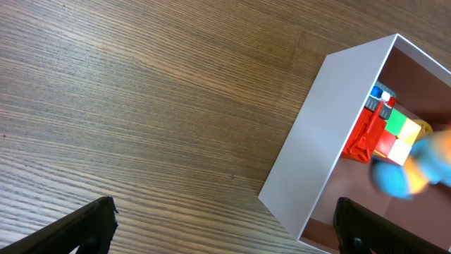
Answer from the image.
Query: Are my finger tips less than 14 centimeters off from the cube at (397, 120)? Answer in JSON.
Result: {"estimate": false}
